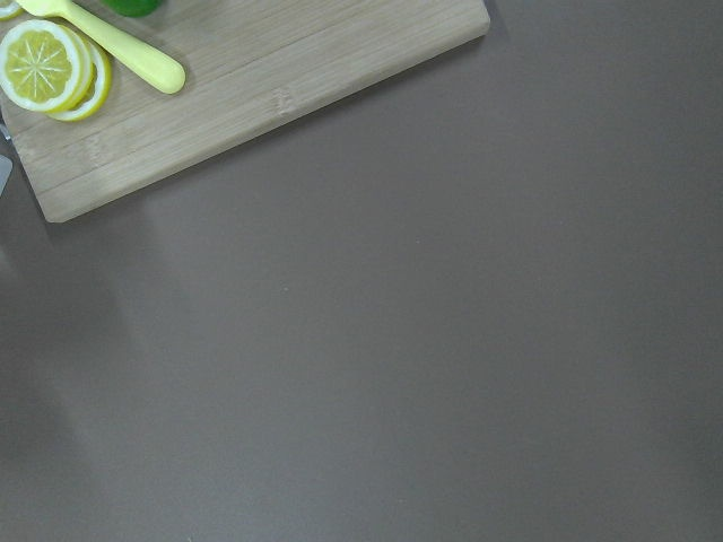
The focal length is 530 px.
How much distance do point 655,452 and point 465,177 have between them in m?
0.232

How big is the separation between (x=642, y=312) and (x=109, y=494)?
406 mm

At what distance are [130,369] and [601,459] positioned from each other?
0.342 m

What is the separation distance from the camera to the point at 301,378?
0.376 meters

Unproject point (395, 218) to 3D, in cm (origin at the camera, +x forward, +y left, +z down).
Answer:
(36.5, -2.4, -3.9)

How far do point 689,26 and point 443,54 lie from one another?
0.163 meters

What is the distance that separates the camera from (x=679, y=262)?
0.355m

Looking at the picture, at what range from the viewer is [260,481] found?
38.3 centimetres

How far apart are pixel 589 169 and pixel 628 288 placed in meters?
0.085

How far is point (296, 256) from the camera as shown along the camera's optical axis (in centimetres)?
37.1

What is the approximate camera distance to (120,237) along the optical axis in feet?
1.243

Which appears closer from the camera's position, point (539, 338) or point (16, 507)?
point (539, 338)

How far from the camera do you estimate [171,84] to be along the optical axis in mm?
345

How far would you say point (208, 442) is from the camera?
1.258 ft

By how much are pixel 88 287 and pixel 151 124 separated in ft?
0.419

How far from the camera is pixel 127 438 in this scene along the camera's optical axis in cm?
38.7

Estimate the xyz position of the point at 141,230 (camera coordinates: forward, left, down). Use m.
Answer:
(0.378, 0.158, -0.031)

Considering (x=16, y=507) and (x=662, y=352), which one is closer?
(x=662, y=352)

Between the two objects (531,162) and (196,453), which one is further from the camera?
(196,453)

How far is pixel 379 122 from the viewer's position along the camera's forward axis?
0.362 meters

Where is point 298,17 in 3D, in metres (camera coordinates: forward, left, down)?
(0.347, 0.042, -0.170)
